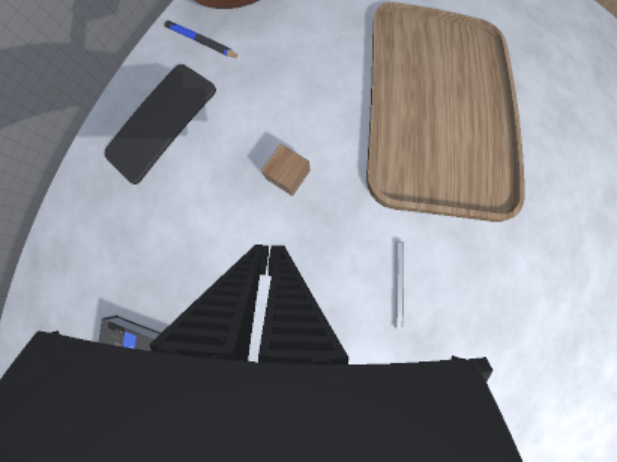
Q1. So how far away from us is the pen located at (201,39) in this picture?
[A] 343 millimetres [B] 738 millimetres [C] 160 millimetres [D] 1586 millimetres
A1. A

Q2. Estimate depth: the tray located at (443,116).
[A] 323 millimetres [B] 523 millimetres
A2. A

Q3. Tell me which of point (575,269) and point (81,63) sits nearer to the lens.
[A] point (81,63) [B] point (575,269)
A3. B

